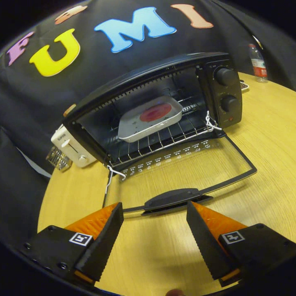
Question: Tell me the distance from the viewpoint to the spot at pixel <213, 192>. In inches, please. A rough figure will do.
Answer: approximately 7in

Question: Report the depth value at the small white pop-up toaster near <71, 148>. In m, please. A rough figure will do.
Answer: approximately 0.34m

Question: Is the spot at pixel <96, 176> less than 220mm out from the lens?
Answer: no

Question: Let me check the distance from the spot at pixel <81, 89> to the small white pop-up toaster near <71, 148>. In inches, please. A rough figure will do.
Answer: approximately 16in

